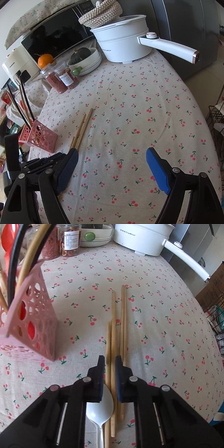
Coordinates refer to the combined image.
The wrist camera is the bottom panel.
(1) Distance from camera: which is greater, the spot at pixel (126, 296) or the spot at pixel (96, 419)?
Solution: spot at pixel (126, 296)
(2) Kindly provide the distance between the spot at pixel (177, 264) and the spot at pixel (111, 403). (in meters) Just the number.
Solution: 0.78
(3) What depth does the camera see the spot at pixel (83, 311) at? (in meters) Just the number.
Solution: 0.16
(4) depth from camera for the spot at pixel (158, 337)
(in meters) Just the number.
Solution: 0.17
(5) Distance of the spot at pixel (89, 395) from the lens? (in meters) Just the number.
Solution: 0.07
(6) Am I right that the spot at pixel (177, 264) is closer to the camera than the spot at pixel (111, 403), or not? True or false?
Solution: false
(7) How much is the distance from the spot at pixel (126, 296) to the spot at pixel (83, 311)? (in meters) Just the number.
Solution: 0.08
